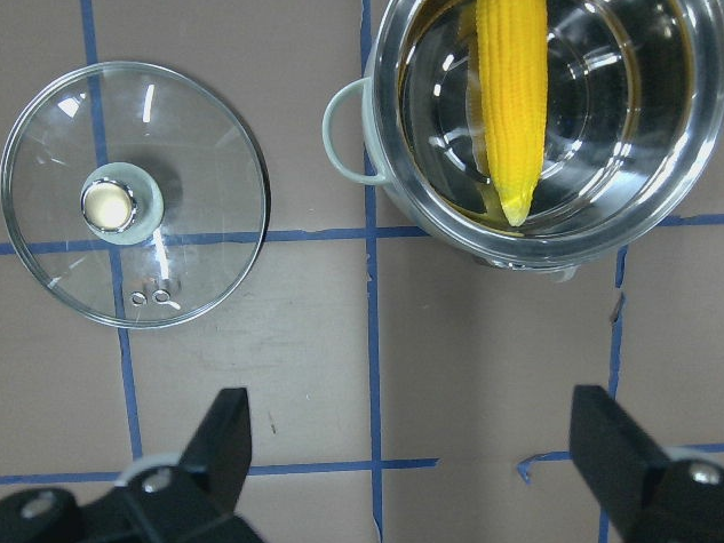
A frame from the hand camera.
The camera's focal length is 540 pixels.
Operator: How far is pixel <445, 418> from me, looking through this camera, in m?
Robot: 0.535 m
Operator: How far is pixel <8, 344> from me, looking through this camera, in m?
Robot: 0.515 m
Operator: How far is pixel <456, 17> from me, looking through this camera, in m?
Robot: 0.424 m
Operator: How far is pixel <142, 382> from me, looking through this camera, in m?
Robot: 0.525 m
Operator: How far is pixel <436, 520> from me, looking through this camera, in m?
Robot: 0.556 m
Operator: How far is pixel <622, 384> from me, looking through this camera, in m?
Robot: 0.531 m
